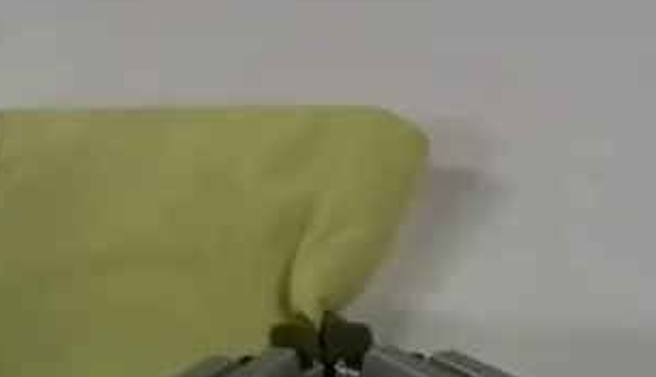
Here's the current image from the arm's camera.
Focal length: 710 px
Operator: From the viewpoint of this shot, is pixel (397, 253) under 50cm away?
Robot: yes
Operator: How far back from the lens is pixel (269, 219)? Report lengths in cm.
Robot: ~26.9cm
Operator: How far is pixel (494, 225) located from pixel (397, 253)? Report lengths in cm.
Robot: ~3.6cm
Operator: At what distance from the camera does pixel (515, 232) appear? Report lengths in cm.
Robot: ~25.2cm
